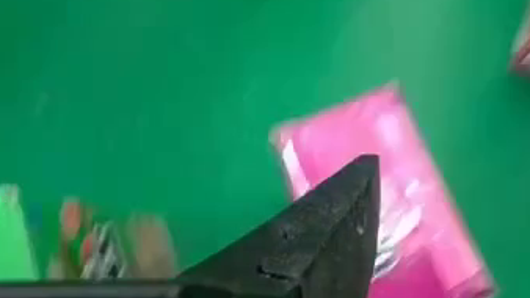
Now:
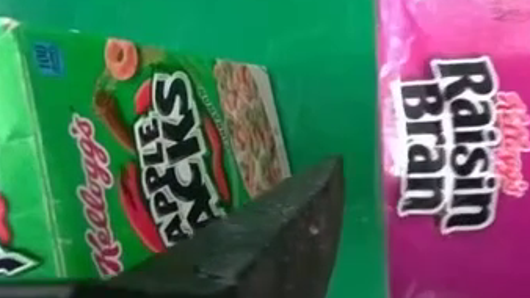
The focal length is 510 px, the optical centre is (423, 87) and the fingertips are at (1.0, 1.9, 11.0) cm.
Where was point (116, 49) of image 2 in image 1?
[70, 208]
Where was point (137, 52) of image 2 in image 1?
[82, 210]
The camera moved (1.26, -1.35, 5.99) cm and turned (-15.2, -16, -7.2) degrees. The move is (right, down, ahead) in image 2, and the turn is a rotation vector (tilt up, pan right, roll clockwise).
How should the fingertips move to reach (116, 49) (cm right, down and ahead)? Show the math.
Same point in image 1: (70, 208)
Lens distortion: small
With the camera's turn undone = (70, 208) rotated by (15.2, 16, 7.2) degrees = (252, 33)
Shift in x = 252 - 116 = 136 px
Pixels from centre = 252 - 423 = -171 px
Depth = (focal length * move right - pixels from centre * move ahead) / shift = (510 * 1.26 - (-171) * 5.99) / 136 = (642.6 - (-1024.29)) / 136 = 1666.89 / 136 = 12.3 cm
Right of the camera = (x - centre x) * depth / focal length = (116 - 423) * 12.3 / 510 = -7.4 cm
Down from the camera = (y - centre y) * depth / focal length = (49 - 87) * 12.3 / 510 = -0.9 cm
Offset = (right, down, depth) - fingertips = (-7.4, -0.9, 12.3) - (1.0, 1.9, 11.0) = (-8.4, -2.8, 1.3) cm
Between the fingers? no
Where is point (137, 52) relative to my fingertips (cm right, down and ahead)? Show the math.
Same point in image 1: (82, 210)
Lens distortion: small
With the camera's turn undone = (82, 210) rotated by (15.2, 16, 7.2) degrees = (261, 36)
Shift in x = 261 - 137 = 124 px
Pixels from centre = 261 - 423 = -162 px
Depth = (focal length * move right - pixels from centre * move ahead) / shift = (510 * 1.26 - (-162) * 5.99) / 124 = (642.6 - (-970.38)) / 124 = 1612.98 / 124 = 13.0 cm
Right of the camera = (x - centre x) * depth / focal length = (137 - 423) * 13.0 / 510 = -7.3 cm
Down from the camera = (y - centre y) * depth / focal length = (52 - 87) * 13.0 / 510 = -0.9 cm
Offset = (right, down, depth) - fingertips = (-7.3, -0.9, 13.0) - (1.0, 1.9, 11.0) = (-8.3, -2.8, 2.0) cm
Between the fingers? no
